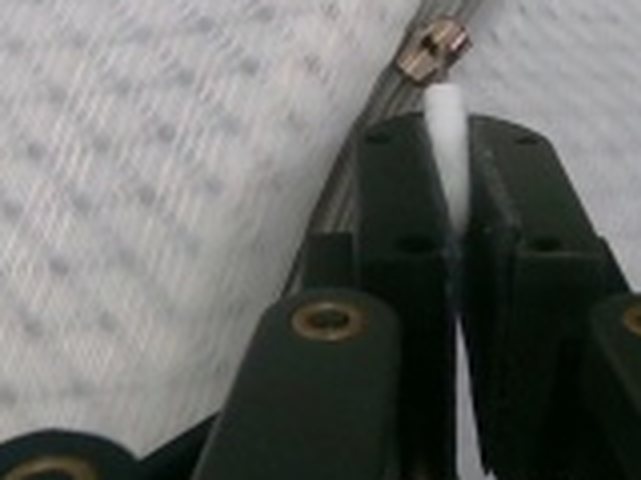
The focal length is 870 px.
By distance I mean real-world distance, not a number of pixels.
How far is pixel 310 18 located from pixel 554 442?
0.094 meters

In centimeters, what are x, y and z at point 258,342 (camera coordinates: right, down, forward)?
(-0.5, 0.9, 7.6)

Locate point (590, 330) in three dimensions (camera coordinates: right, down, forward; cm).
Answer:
(2.4, 0.8, 7.4)

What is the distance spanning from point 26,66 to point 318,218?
54 mm

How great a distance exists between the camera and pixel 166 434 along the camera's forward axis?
13.1 cm

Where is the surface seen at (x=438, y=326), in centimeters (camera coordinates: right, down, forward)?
(1.2, 0.8, 8.6)

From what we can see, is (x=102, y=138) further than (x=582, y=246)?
Yes

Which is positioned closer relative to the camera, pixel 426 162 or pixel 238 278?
pixel 426 162

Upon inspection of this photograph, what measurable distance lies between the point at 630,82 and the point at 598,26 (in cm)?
1.4

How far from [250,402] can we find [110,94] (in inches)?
3.60

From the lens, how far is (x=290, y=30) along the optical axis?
0.155 m

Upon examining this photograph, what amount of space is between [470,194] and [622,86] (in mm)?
84

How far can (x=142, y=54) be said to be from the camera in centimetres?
15.0

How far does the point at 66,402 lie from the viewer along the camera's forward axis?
12.9 centimetres

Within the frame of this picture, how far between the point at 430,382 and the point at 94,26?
0.309 feet

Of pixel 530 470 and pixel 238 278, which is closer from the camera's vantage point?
pixel 530 470

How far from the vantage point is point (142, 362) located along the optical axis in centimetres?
13.4

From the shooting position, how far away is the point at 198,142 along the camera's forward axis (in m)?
0.148

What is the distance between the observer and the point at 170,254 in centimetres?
14.0

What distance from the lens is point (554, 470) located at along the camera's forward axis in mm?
86

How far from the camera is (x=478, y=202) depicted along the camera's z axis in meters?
0.097

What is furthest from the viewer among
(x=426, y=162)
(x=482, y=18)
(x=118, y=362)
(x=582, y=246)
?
(x=482, y=18)

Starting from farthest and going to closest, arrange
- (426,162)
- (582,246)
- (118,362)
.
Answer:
(118,362) > (426,162) > (582,246)
